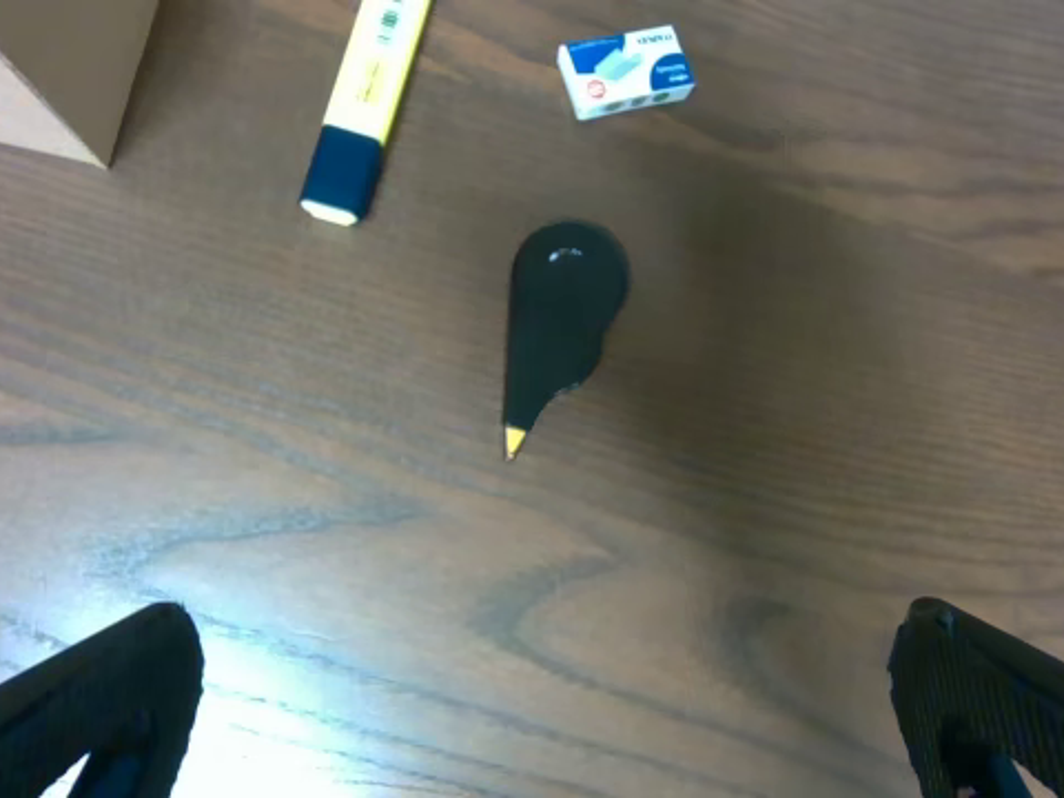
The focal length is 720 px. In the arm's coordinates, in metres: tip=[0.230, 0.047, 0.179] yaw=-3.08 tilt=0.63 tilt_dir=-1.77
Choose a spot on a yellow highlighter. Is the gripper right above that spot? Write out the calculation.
Yellow highlighter: at (382, 45)
Spot straight below the gripper: (446, 570)
Error right in the picture ≈ -0.033 m
Error up in the picture ≈ 0.206 m
Picture right, in the arm's axes = (cos(yaw), sin(yaw)) = (cos(-3.08), sin(-3.08)) = (-0.998, -0.062)
Picture up, in the arm's axes = (-sin(yaw), cos(yaw)) = (0.062, -0.998)
Move = error right * picture right + error up * picture up = -0.033 * (-0.998, -0.062) + 0.206 * (0.062, -0.998) = (0.046, -0.204) m
Target = tip + move = (0.230, 0.047) + (0.046, -0.204) = (0.276, -0.157) m
Length of the move = sqrt(0.046^2 + (-0.204)^2) = 0.209 m
Lined up (within 0.02 m)? 0.209 >= 0.02, so no
